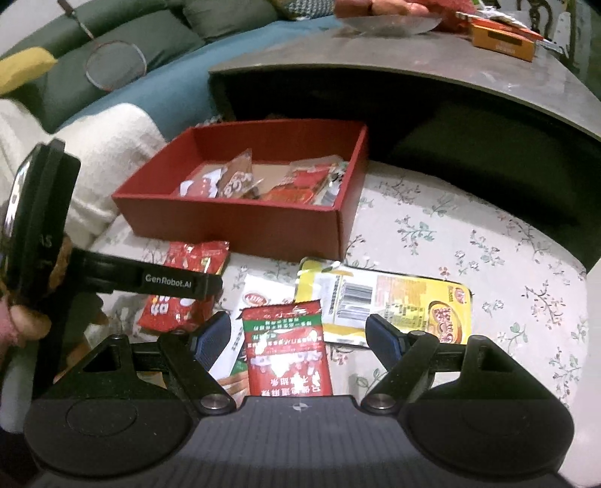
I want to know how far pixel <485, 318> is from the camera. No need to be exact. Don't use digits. Twenty centimetres
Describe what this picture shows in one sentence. A black gripper is in front of several colourful packets and an open red box on a floral cloth, with a cushioned sofa and a grey tabletop behind.
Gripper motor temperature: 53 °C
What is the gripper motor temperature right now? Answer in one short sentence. The gripper motor temperature is 53 °C.
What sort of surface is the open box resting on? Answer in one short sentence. The open box is resting on a white cloth with a floral pattern.
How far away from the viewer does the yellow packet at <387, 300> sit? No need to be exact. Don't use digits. Twenty-two centimetres
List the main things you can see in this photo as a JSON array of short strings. ["red box", "red packets", "yellow packet", "floral cloth", "black gripper", "racket", "cushions", "sofa", "grey tabletop"]
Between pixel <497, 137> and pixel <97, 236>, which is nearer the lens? Pixel <497, 137>
